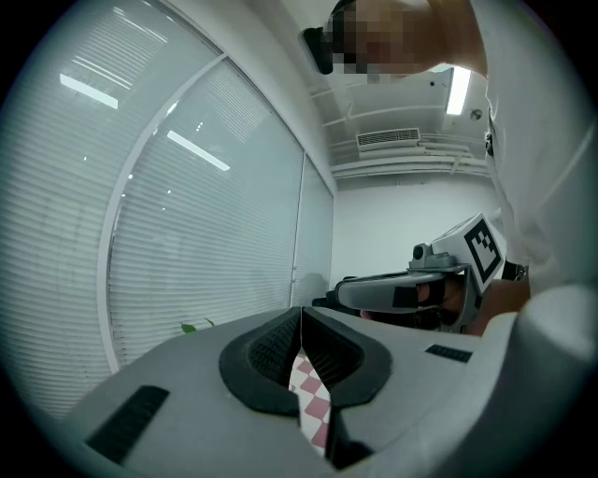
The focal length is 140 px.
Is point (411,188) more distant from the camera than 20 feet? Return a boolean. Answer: False
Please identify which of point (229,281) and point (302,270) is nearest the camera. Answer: point (229,281)
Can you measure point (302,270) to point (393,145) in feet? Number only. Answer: 6.8
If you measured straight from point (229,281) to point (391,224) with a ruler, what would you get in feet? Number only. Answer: 7.3
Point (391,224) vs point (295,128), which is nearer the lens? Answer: point (295,128)
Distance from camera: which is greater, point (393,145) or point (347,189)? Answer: point (347,189)
